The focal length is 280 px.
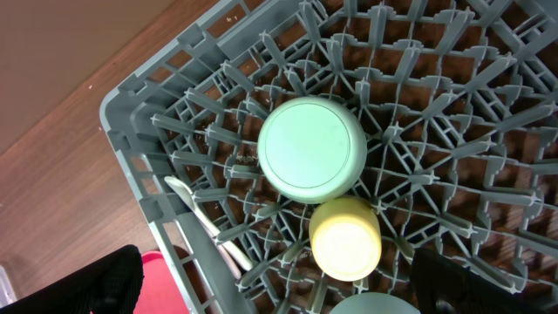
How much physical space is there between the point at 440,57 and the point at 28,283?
2.373 feet

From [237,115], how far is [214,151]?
61 mm

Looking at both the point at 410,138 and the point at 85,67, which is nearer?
the point at 410,138

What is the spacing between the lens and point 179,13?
0.445 m

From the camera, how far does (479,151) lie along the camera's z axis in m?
0.262

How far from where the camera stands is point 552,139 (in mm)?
283

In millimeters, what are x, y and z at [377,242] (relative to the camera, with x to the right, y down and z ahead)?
(85, 72, 235)

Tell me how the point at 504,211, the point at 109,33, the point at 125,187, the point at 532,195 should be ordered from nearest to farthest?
the point at 532,195 → the point at 504,211 → the point at 125,187 → the point at 109,33

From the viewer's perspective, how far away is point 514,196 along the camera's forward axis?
241 millimetres

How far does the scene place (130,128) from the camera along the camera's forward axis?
0.370m

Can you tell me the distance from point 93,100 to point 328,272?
0.472 metres

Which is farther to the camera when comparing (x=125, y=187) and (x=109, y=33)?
(x=109, y=33)

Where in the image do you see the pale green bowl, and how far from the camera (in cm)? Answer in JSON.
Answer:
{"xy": [311, 150], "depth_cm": 27.0}

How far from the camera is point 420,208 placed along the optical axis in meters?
0.323

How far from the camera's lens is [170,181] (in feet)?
1.160

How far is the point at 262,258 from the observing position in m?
0.360

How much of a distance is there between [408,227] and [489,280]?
8.6 centimetres

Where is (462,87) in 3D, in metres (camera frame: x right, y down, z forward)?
(0.208, -0.077, 0.313)
